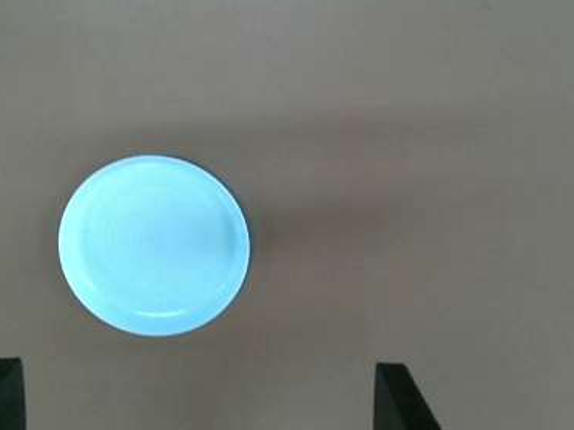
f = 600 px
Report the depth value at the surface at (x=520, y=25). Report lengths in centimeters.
55.0 cm
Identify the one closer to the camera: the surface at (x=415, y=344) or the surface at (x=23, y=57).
the surface at (x=23, y=57)
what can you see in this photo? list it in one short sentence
there's a pale blue plate on a plain grey-brown surface, with two dark gripper fingers at the bottom edge.
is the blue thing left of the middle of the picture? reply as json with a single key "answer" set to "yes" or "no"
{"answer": "yes"}
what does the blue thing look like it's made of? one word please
plastic
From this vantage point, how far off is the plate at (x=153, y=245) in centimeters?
58.8 cm
